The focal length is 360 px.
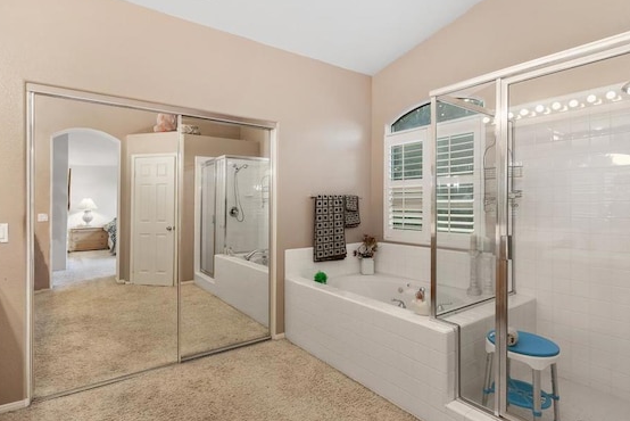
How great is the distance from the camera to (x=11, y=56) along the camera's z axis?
2.21 meters

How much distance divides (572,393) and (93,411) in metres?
2.97

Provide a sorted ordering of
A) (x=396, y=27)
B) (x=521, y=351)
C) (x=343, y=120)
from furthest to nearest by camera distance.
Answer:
(x=343, y=120), (x=396, y=27), (x=521, y=351)

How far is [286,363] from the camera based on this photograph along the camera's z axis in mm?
2897

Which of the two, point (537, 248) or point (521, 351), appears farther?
point (537, 248)

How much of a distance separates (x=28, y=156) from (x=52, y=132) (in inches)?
8.6

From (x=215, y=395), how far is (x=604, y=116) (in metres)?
3.12

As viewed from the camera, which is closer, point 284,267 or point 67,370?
point 67,370

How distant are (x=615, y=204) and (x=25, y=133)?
372 cm

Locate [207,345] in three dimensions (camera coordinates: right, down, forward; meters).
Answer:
(-0.92, 1.15, 3.07)

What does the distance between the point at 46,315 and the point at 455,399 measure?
2.66m

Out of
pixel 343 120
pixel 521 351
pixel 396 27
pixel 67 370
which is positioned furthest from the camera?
pixel 343 120

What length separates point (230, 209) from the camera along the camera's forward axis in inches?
128

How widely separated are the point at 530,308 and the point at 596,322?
1.42ft

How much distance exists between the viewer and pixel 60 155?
2416 mm

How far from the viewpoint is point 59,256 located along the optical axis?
2.47 m

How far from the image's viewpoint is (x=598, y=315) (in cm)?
240

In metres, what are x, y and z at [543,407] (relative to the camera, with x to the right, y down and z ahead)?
(1.24, 1.08, 1.99)

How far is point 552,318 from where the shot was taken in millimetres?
2518

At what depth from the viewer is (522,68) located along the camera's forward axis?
1937mm

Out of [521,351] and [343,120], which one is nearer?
[521,351]

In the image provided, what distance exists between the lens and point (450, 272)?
8.11ft

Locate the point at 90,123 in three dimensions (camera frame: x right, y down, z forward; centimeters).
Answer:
(-158, -61, 252)
